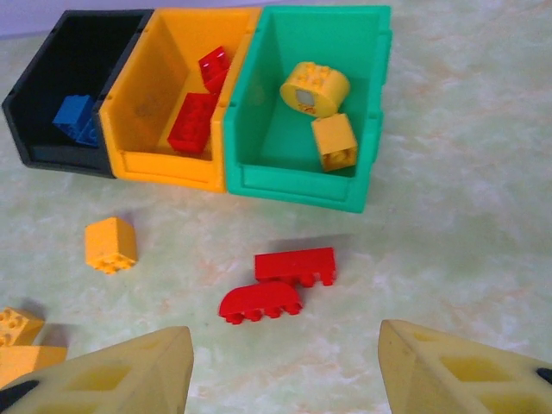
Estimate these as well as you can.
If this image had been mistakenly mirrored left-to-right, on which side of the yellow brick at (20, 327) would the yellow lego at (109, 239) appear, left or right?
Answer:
left
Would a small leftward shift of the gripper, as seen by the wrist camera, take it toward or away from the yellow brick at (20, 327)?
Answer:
toward
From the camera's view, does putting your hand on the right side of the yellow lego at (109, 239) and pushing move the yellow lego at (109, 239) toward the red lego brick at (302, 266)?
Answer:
no
